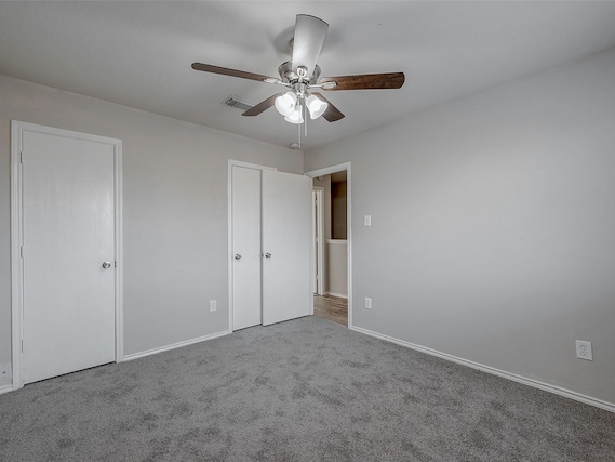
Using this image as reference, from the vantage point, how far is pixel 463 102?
2574 mm

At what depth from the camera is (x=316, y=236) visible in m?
5.53

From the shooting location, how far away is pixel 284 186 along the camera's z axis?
12.8 feet

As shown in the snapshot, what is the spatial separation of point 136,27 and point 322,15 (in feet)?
3.58

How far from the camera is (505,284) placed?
235cm

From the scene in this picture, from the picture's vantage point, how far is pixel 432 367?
252 cm

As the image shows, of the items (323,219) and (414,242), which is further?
(323,219)

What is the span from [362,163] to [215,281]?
2.18 m

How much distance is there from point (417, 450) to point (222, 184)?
9.68 ft

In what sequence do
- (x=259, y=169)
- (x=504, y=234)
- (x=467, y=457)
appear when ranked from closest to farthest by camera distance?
(x=467, y=457)
(x=504, y=234)
(x=259, y=169)

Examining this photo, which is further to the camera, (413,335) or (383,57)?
(413,335)

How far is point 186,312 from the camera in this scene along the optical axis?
3.05 metres

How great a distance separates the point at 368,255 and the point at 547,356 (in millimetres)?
1739

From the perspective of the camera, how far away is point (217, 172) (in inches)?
131

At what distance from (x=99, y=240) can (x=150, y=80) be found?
1.43m

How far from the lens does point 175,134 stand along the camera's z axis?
3007 millimetres

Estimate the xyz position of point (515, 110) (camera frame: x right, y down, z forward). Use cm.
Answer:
(162, -94, 230)

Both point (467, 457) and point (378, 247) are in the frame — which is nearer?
point (467, 457)

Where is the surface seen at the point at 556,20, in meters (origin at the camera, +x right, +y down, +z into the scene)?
(1.41, -1.19, 1.66)

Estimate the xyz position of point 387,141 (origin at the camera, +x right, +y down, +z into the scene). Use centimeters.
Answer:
(87, -98, 317)

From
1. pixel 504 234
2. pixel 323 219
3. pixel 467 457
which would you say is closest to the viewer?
pixel 467 457

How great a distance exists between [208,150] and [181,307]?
1730 millimetres

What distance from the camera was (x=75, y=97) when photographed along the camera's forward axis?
2.44 metres
